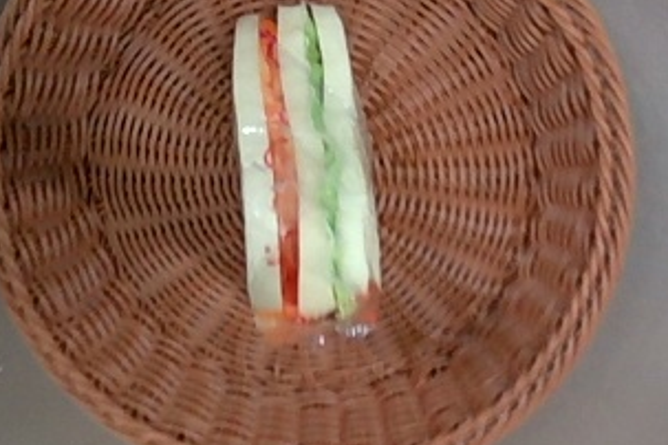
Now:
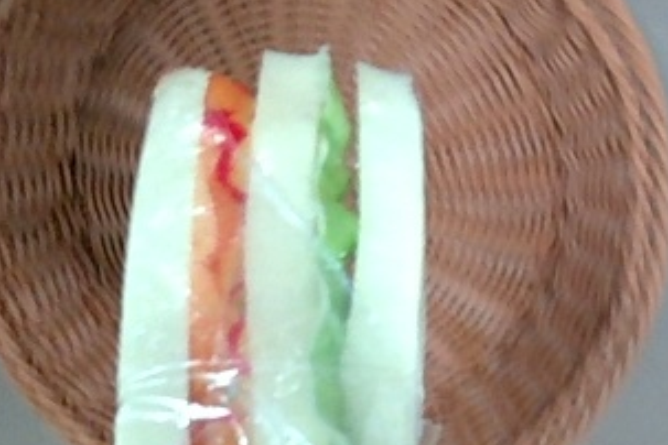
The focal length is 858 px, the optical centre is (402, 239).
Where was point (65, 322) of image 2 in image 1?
[91, 314]
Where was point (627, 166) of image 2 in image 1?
[591, 126]
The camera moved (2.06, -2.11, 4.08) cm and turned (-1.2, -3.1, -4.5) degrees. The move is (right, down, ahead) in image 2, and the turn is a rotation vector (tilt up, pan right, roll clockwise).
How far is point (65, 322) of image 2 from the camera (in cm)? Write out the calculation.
In image 1: (91, 314)
Lens distortion: small
With the camera's turn undone = (91, 314) rotated by (1.2, 3.1, 4.5) degrees = (139, 272)
Parallax in x = 139 - 65 = 74 px
Pixels from centre = 139 - 402 = -263 px
Depth = (focal length × move right - pixels from centre × move ahead) / parallax = (858 × 2.06 - (-263) × 4.08) / 74 = (1767.48 - (-1073.04)) / 74 = 2840.52 / 74 = 38.4 cm
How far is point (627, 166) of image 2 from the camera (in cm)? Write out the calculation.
In image 1: (591, 126)
Lens distortion: small
With the camera's turn undone = (591, 126) rotated by (1.2, 3.1, 4.5) degrees = (650, 123)
Parallax in y = 123 - 166 = -43 px
Pixels from centre = 123 - 239 = -116 px
Depth = (focal length × move down - pixels from centre × move ahead) / parallax = (858 × (-2.11) - (-116) × 4.08) / (-43) = (-1810.38 - (-473.28)) / (-43) = -1337.1 / (-43) = 31.1 cm
